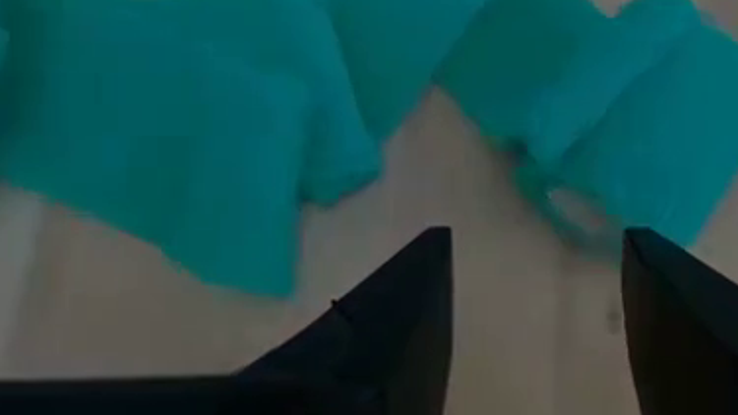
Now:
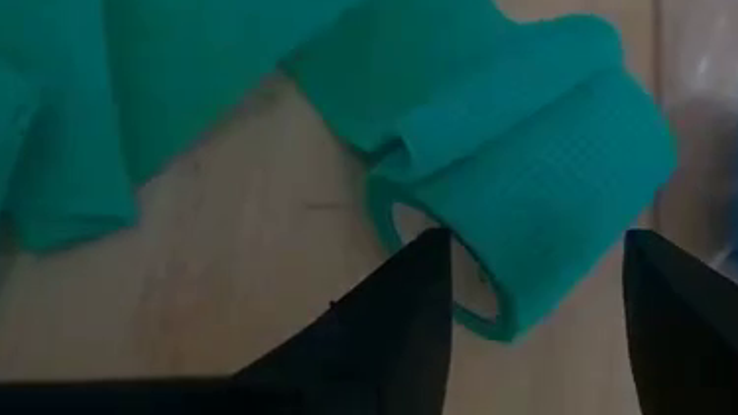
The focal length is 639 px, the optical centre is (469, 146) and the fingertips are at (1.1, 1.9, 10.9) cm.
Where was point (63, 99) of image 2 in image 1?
[322, 97]
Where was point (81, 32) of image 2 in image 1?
[322, 45]
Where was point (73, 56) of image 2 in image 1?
[322, 63]
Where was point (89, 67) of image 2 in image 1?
[333, 69]
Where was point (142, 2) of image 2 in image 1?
[354, 14]
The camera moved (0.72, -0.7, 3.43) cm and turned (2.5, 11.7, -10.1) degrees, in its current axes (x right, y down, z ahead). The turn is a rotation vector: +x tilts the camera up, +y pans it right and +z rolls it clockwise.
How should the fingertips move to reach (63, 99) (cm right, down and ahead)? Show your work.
Same point in image 1: (322, 97)
Lens distortion: small
Without the rotation = (322, 97) rotated by (-2.5, -11.7, 10.1) degrees = (187, 84)
Parallax in x = 187 - 63 = 124 px
Pixels from centre = 187 - 469 = -282 px
Depth = (focal length * move right - pixels from centre * move ahead) / parallax = (639 * 0.72 - (-282) * 3.43) / 124 = (460.08 - (-967.26)) / 124 = 1427.34 / 124 = 11.5 cm
Right of the camera = (x - centre x) * depth / focal length = (63 - 469) * 11.5 / 639 = -7.3 cm
Down from the camera = (y - centre y) * depth / focal length = (99 - 146) * 11.5 / 639 = -0.8 cm
Offset = (right, down, depth) - fingertips = (-7.3, -0.8, 11.5) - (1.1, 1.9, 10.9) = (-8.4, -2.7, 0.6) cm
Between the fingers? no
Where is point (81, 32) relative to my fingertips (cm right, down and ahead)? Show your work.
Same point in image 1: (322, 45)
Lens distortion: small
Without the rotation = (322, 45) rotated by (-2.5, -11.7, 10.1) degrees = (198, 30)
Parallax in x = 198 - 81 = 117 px
Pixels from centre = 198 - 469 = -271 px
Depth = (focal length * move right - pixels from centre * move ahead) / parallax = (639 * 0.72 - (-271) * 3.43) / 117 = (460.08 - (-929.53)) / 117 = 1389.61 / 117 = 11.9 cm
Right of the camera = (x - centre x) * depth / focal length = (81 - 469) * 11.9 / 639 = -7.2 cm
Down from the camera = (y - centre y) * depth / focal length = (32 - 146) * 11.9 / 639 = -2.1 cm
Offset = (right, down, depth) - fingertips = (-7.2, -2.1, 11.9) - (1.1, 1.9, 10.9) = (-8.3, -4.0, 1.0) cm
Between the fingers? no
